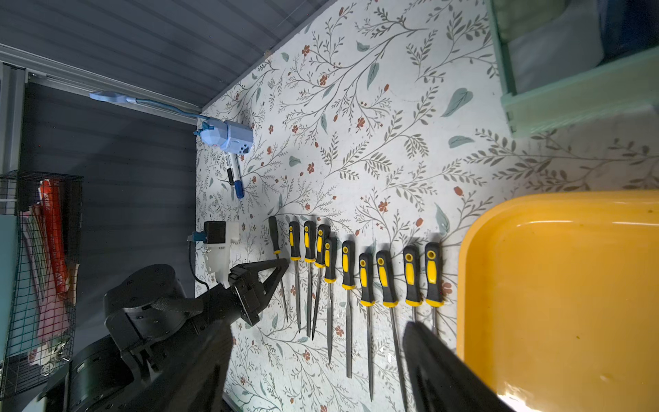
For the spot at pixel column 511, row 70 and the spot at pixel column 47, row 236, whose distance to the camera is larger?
The farther one is the spot at pixel column 47, row 236.
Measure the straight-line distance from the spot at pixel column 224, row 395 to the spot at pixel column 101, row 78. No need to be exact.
~81 cm
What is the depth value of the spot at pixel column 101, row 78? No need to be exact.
Roughly 60 cm from the viewpoint.
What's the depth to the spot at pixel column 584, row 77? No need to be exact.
About 12 cm.
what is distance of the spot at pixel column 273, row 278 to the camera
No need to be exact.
Maybe 39 cm.
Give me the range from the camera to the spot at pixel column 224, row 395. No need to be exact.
56 cm from the camera.
